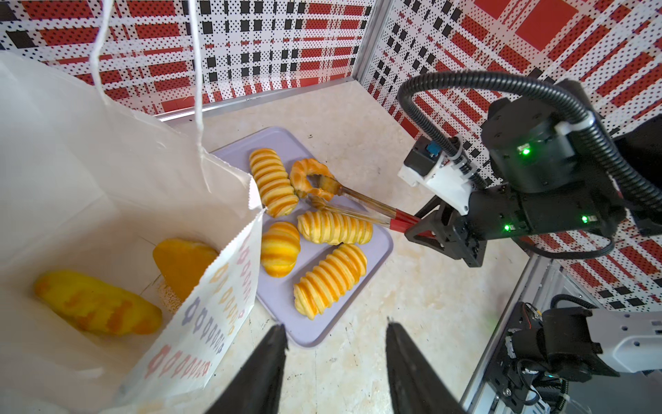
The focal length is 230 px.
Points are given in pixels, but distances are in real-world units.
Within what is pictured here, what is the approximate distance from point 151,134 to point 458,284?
0.553 meters

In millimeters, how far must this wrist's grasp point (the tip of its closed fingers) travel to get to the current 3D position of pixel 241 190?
121

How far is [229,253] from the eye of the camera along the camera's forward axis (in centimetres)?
13.7

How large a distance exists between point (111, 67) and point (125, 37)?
0.059 meters

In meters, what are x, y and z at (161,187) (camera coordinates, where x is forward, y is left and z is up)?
(0.227, 0.171, 0.015)

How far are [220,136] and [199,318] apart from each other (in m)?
0.448

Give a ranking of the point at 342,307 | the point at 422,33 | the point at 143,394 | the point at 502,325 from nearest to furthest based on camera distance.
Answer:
the point at 143,394 → the point at 342,307 → the point at 502,325 → the point at 422,33

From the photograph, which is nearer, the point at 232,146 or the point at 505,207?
the point at 505,207

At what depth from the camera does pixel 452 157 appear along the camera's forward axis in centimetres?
25.4

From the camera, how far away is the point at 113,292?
0.277m

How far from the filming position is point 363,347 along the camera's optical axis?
37.9 cm

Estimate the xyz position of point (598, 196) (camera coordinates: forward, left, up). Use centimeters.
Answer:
(18.7, -21.2, 0.6)

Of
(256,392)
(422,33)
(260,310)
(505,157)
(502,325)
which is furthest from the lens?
(422,33)

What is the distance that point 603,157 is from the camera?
166 mm

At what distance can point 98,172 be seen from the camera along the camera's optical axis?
0.800 ft

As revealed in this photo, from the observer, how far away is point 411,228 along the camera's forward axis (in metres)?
0.342

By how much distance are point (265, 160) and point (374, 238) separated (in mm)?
264

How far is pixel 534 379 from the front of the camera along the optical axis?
16.75 inches

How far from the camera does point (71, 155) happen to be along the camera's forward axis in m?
0.227

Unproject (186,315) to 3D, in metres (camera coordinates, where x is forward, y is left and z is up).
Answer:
(0.122, 0.079, -0.054)

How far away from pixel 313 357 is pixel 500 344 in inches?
14.30

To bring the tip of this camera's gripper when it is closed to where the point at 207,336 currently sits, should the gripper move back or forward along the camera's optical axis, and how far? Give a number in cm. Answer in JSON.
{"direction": "forward", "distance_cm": 8.2}

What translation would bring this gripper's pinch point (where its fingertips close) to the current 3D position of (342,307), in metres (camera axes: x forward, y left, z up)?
(0.303, -0.012, -0.114)

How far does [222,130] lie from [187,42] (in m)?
0.161

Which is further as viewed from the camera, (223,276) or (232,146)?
(232,146)

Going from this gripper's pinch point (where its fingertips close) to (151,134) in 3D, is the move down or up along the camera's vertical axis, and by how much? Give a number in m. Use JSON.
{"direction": "up", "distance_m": 0.099}
